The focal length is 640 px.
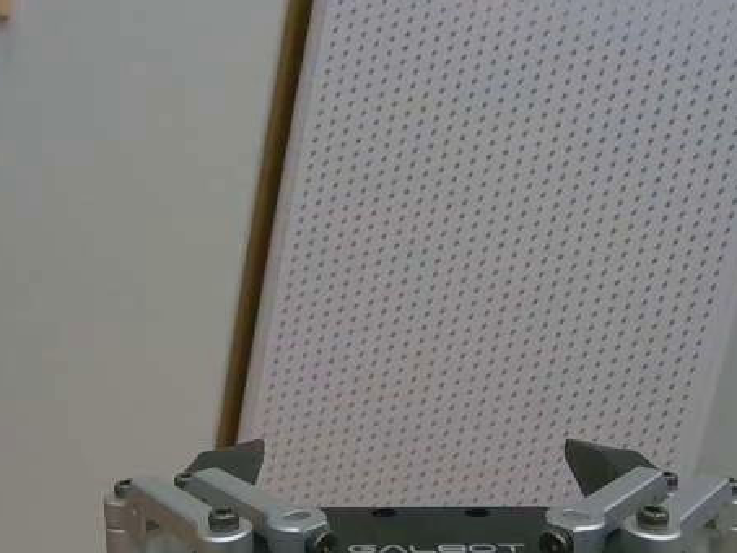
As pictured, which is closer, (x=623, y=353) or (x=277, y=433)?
(x=623, y=353)

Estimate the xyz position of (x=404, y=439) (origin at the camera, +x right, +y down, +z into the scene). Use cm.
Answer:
(4.3, 19.9, 76.9)

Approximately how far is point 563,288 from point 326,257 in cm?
27.9

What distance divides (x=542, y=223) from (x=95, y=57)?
1.866 feet

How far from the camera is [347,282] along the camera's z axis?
2.527ft

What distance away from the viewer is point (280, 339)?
2.586ft

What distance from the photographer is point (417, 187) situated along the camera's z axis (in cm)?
75.0

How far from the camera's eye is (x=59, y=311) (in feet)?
2.691

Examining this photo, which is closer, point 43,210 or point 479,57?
point 479,57

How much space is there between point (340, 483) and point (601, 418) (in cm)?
32.2

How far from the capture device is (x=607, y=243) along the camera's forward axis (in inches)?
28.24

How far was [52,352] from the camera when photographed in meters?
0.825

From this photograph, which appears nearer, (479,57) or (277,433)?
(479,57)

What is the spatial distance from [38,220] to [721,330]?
0.827m

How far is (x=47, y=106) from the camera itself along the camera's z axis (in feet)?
2.641

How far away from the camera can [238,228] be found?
0.778 m

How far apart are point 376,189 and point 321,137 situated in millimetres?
90

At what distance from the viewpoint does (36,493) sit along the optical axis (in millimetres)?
841

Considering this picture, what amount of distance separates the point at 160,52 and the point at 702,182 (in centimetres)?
63.8

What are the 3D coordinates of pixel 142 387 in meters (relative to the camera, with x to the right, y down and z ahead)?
(-0.285, 0.142, 0.809)

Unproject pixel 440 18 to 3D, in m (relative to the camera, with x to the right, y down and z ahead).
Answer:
(0.081, -0.290, 0.736)
